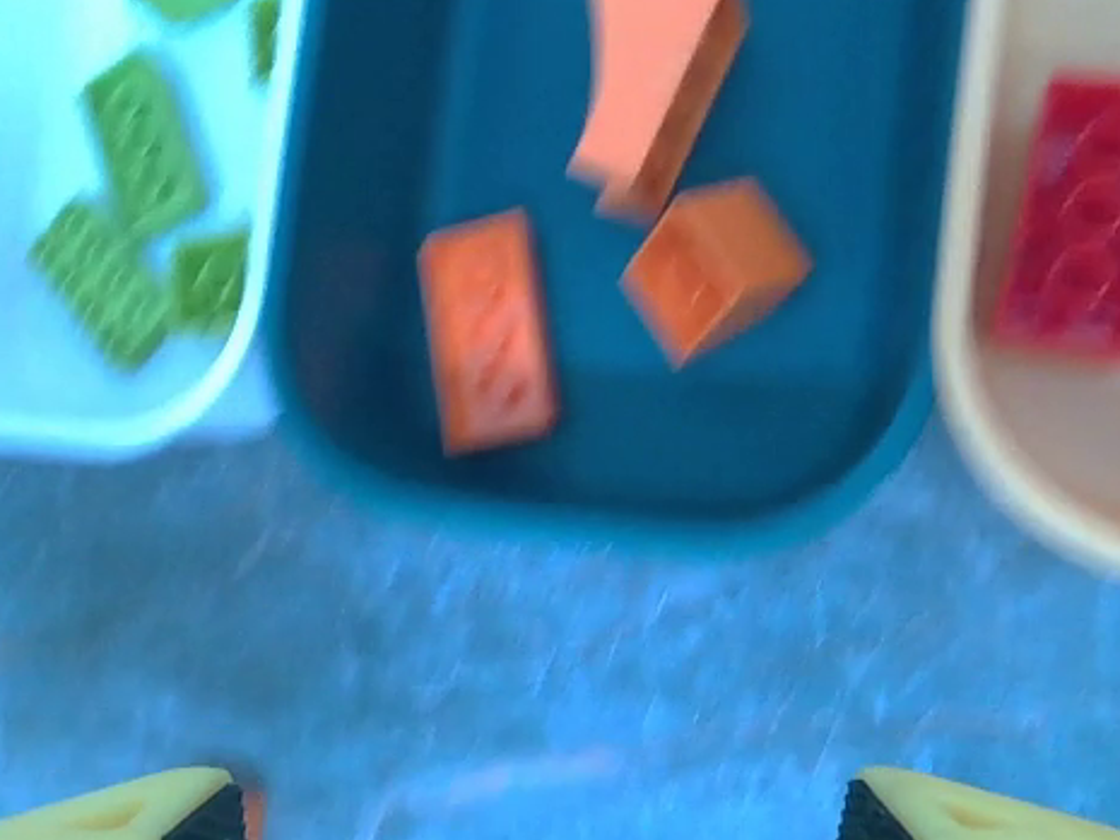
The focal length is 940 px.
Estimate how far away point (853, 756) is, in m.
0.250
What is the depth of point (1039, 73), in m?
0.242
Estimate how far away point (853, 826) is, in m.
0.089
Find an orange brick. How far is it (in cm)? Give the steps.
Position in the image: (482, 290)
Edge pixels: (470, 221), (503, 443)
Size in the image = sqrt((503 - 470)^2 + (443 - 221)^2) = 224 px
Real size: about 6.8 cm
Distance from the camera = focal length * real size / size in the image = 940 * 6.8 / 224 = 28.5 cm
